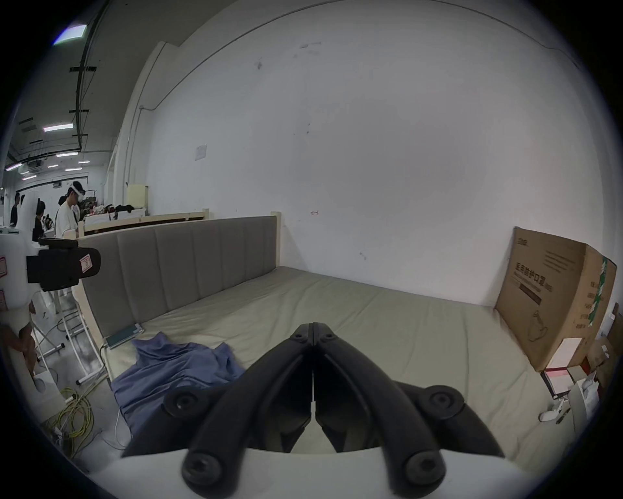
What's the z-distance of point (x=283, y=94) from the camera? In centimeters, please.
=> 105.7 centimeters
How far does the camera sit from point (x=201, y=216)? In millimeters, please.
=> 1487 millimeters
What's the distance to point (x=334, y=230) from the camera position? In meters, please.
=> 1.102 meters
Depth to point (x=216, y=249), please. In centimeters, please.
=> 78.6 centimeters
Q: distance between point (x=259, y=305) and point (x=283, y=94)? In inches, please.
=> 56.7 inches
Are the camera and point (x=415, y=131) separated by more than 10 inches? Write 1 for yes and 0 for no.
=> 1
